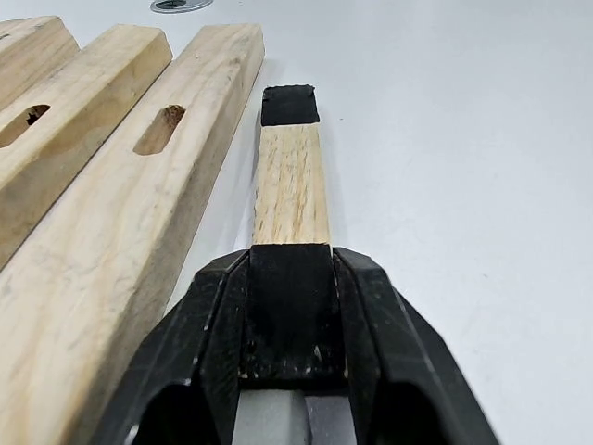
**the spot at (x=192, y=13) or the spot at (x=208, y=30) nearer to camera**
Of the spot at (x=192, y=13) and the spot at (x=208, y=30), the shallower in depth is the spot at (x=208, y=30).

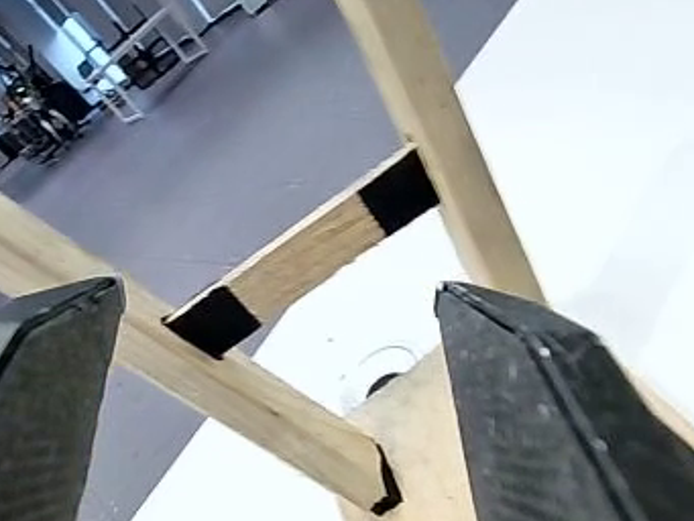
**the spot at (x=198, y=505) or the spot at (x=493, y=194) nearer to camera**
Of the spot at (x=198, y=505) and the spot at (x=493, y=194), the shallower in depth is the spot at (x=493, y=194).

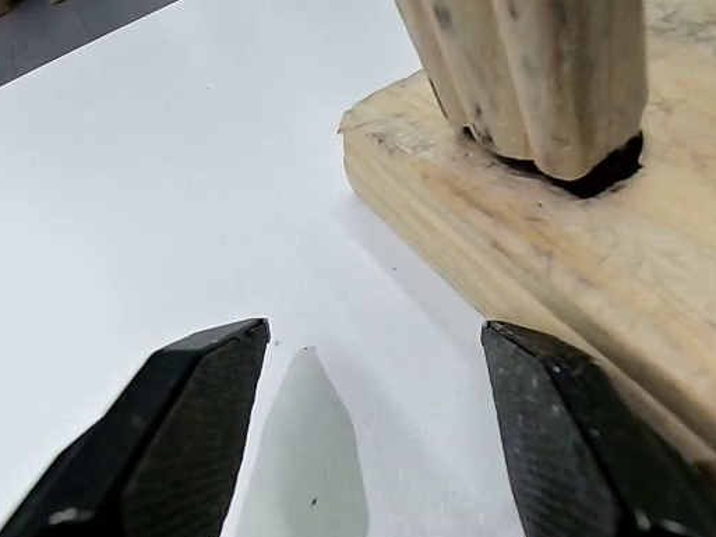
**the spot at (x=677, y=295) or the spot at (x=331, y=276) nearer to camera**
Of the spot at (x=677, y=295) and the spot at (x=331, y=276), the shallower in depth is the spot at (x=677, y=295).

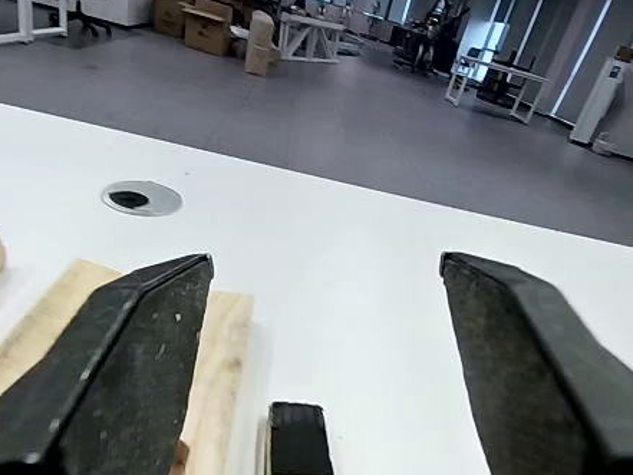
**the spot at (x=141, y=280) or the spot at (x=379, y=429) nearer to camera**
Of the spot at (x=141, y=280) and the spot at (x=379, y=429), the shallower in depth is the spot at (x=141, y=280).

